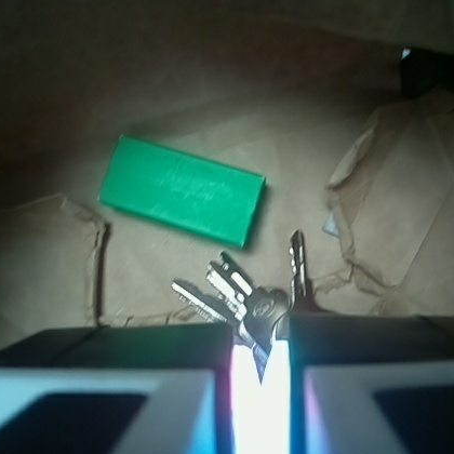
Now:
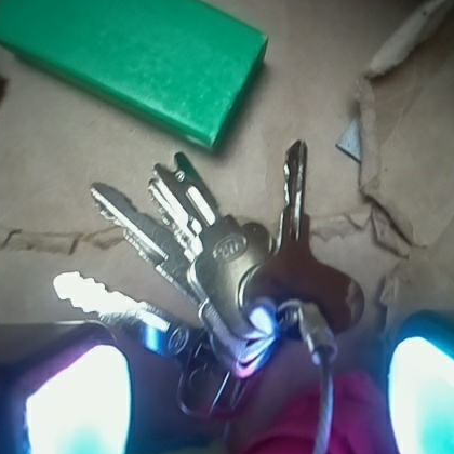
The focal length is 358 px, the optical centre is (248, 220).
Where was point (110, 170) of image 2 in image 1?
[182, 270]
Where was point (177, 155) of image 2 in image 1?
[222, 253]
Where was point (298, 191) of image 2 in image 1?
[301, 264]
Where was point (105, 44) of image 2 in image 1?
[171, 199]
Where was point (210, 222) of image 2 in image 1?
[248, 293]
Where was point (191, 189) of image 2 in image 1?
[234, 274]
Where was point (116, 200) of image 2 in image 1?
[188, 288]
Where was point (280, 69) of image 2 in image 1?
[277, 187]
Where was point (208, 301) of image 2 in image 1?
[255, 344]
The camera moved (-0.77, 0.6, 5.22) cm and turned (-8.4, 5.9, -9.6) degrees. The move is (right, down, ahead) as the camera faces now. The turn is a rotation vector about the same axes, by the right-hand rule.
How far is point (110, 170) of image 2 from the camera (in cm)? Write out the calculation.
In image 1: (182, 270)
Lens distortion: small
With the camera's turn undone = (182, 270) rotated by (8.4, -5.9, 9.6) degrees = (141, 203)
Parallax in y = 203 - 170 = 33 px
Pixels from centre = 203 - 220 = -17 px
Depth = (focal length * move down - pixels from centre * move ahead) / parallax = (358 * 0.6 - (-17) * 5.22) / 33 = (214.8 - (-88.74)) / 33 = 303.54 / 33 = 9.2 cm
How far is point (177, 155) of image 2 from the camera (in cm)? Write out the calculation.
In image 1: (222, 253)
Lens distortion: small
With the camera's turn undone = (222, 253) rotated by (8.4, -5.9, 9.6) degrees = (184, 193)
Parallax in y = 193 - 155 = 38 px
Pixels from centre = 193 - 220 = -27 px
Depth = (focal length * move down - pixels from centre * move ahead) / parallax = (358 * 0.6 - (-27) * 5.22) / 38 = (214.8 - (-140.94)) / 38 = 355.74 / 38 = 9.4 cm
